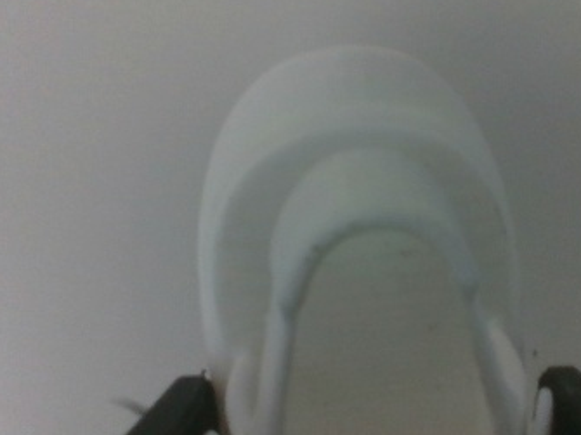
The camera sees the shoe at 363,269 at a depth of 12 centimeters.
Comparing the point at 536,182 with the point at 451,404, the nearer to the camera is the point at 451,404.
Comparing the point at 280,356 with the point at 214,241, the object at greater depth is the point at 214,241.
